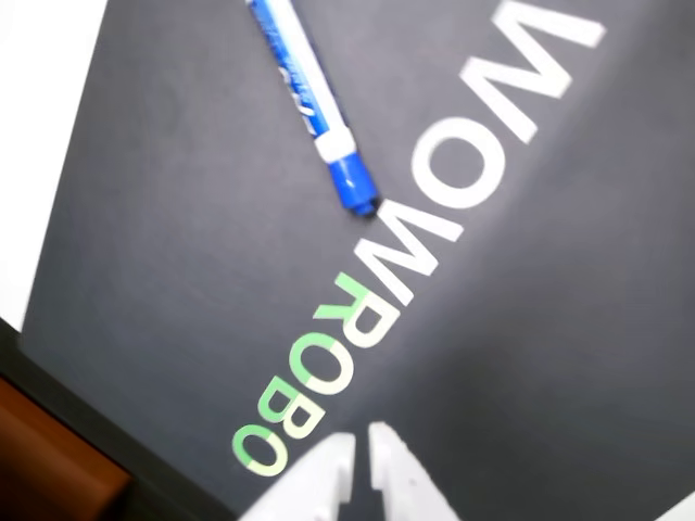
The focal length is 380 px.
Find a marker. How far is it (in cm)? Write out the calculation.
Position in the image: (310, 102)
Edge pixels: (300, 111), (332, 96)
Size in pixels = sqrt((332 - 300)**2 + (111 - 96)**2) = 35 px
Real size ~ 1.6 cm
Distance = focal length * real size / size in pixels = 380 * 1.6 / 35 = 17.4 cm
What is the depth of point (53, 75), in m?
0.214
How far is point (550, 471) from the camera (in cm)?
20.5
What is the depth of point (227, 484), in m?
0.269
